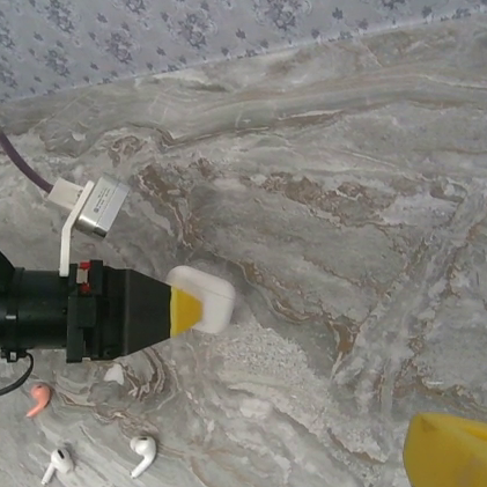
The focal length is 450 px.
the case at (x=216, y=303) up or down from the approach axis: Down
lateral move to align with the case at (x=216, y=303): Right 3.0cm
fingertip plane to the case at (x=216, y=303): 23.6cm
